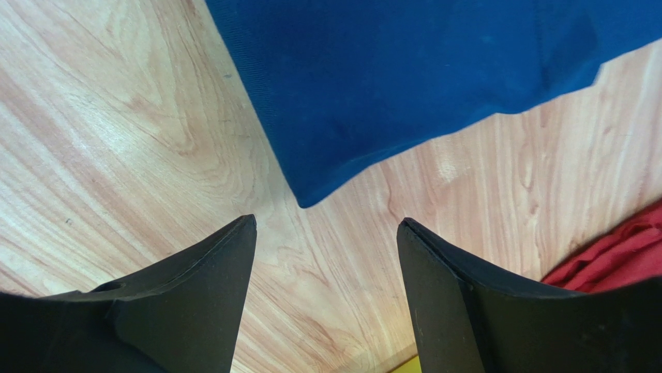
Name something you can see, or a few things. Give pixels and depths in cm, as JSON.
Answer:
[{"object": "red shirt", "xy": [613, 256], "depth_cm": 34.7}]

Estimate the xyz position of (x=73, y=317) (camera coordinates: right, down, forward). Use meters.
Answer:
(-0.036, 0.019, 0.047)

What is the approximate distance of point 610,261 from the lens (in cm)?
34.7

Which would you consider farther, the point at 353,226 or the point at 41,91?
the point at 353,226

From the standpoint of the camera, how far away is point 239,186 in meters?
0.17

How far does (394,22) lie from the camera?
0.450 ft

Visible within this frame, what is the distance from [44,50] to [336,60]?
10.7 centimetres

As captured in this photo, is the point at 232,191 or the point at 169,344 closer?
the point at 169,344

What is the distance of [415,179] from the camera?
216 mm

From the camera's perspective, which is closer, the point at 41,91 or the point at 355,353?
the point at 41,91

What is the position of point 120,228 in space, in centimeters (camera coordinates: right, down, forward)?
(-9.9, 2.1, 16.0)

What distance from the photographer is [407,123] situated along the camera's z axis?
0.16 meters

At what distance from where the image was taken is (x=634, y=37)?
0.22 metres

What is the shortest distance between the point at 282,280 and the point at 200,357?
129mm

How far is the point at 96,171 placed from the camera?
14.4cm

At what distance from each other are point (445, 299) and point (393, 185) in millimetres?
127

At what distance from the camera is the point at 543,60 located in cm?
16.5

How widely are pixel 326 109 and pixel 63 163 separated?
4.42 inches
